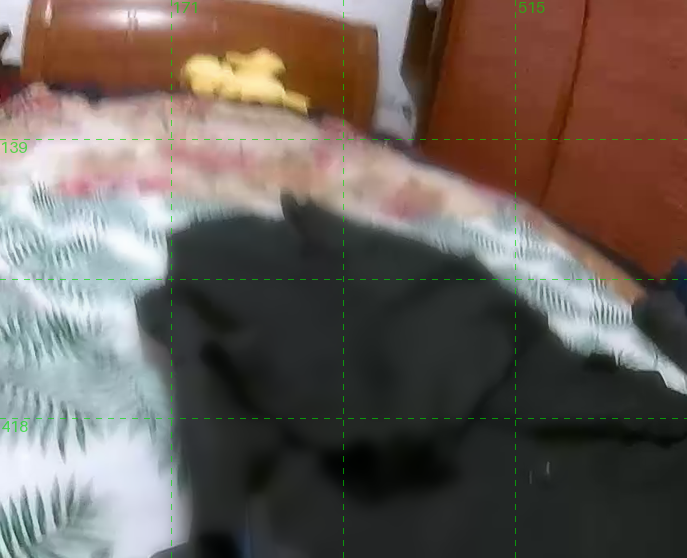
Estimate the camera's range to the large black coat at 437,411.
0.316 m
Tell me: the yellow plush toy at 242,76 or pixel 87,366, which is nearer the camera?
pixel 87,366
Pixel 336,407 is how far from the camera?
0.297 m
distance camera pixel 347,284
0.501 m
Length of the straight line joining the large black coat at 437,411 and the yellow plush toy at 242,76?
1.739 m
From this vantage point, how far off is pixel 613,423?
0.359 m
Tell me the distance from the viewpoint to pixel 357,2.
2.046 m
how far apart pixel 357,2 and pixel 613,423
2.198 m
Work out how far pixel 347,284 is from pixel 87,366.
0.273 m
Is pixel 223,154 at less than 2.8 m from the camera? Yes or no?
yes
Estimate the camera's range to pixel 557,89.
1.289 m
